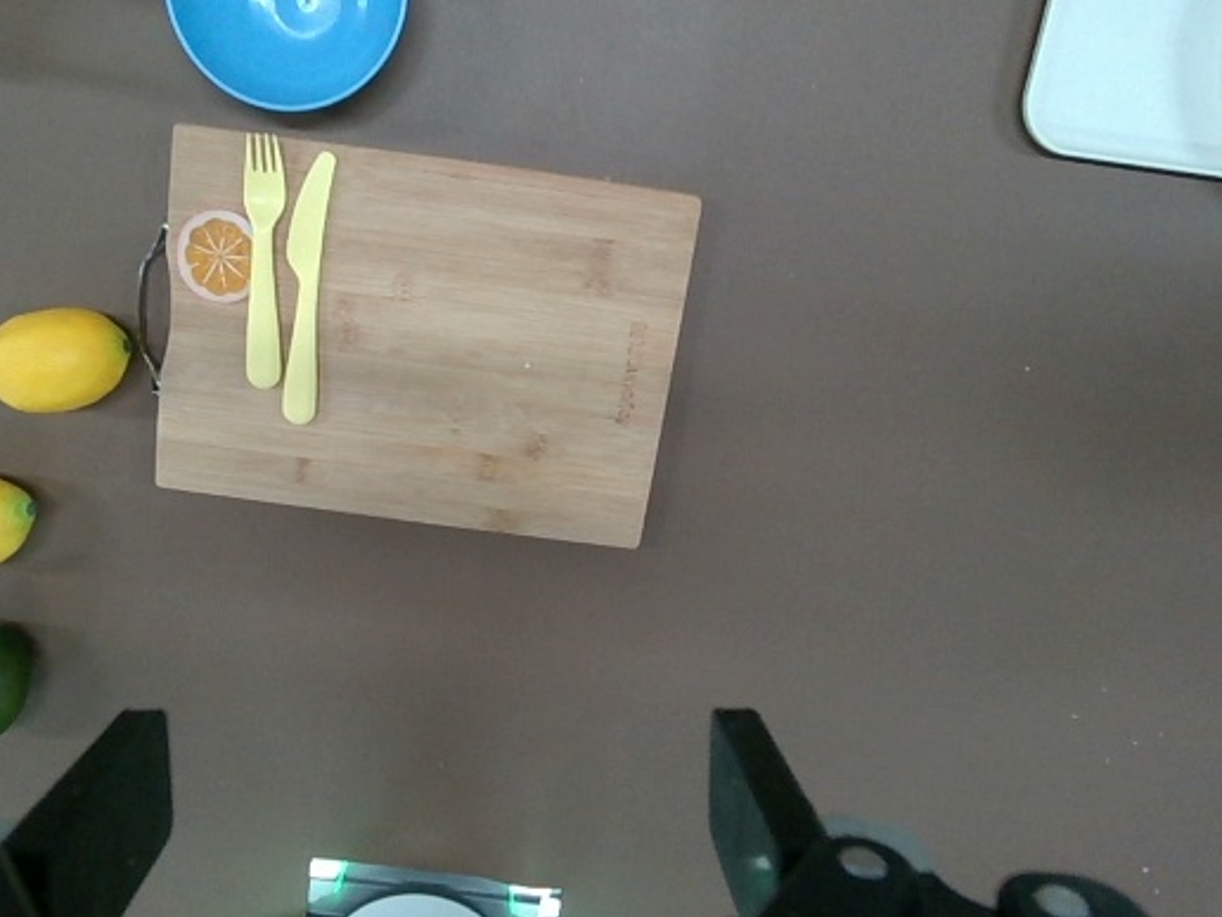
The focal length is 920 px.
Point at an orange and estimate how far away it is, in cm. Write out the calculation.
Position in the image: (216, 235)
Edge pixels: (213, 212), (213, 299)
Apparent size = 299 - 212 = 87 px
Real size ≈ 5.5 cm
Depth = focal length · real size / apparent size = 920 · 5.5 / 87 = 58.2 cm
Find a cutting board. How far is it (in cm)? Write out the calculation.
Position in the image: (500, 302)
Edge pixels: (171, 305), (671, 372)
Apparent size = √((671 - 171)² + (372 - 305)²) = 504 px
Real size ≈ 32.5 cm
Depth = focal length · real size / apparent size = 920 · 32.5 / 504 = 59.3 cm
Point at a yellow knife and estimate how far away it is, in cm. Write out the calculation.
Position in the image: (306, 235)
Edge pixels: (293, 423), (313, 165)
Apparent size = √((313 - 293)² + (423 - 165)²) = 259 px
Real size ≈ 16.5 cm
Depth = focal length · real size / apparent size = 920 · 16.5 / 259 = 58.6 cm
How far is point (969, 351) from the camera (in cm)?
60.7
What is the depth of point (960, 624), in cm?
65.1
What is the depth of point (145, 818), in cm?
14.2
